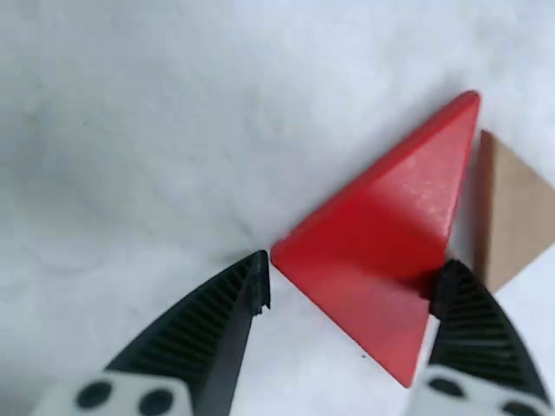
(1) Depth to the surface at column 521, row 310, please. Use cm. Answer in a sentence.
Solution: The range from the camera to the surface at column 521, row 310 is 14.2 centimetres.
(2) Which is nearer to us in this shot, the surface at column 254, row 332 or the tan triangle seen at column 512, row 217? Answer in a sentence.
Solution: Of the tan triangle seen at column 512, row 217 and the surface at column 254, row 332, the one nearer the lens is the tan triangle seen at column 512, row 217.
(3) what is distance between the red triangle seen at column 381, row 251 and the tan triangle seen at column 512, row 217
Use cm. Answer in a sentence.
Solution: As the crow flies, the red triangle seen at column 381, row 251 to the tan triangle seen at column 512, row 217 is 4.0 centimetres.
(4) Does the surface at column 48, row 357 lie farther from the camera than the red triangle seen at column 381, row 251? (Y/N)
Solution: Y
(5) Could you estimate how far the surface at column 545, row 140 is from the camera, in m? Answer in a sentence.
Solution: The range from the camera to the surface at column 545, row 140 is 0.117 metres.
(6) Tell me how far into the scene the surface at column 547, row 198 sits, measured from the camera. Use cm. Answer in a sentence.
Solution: In camera coordinates, the surface at column 547, row 198 has a depth of 11.8 centimetres.
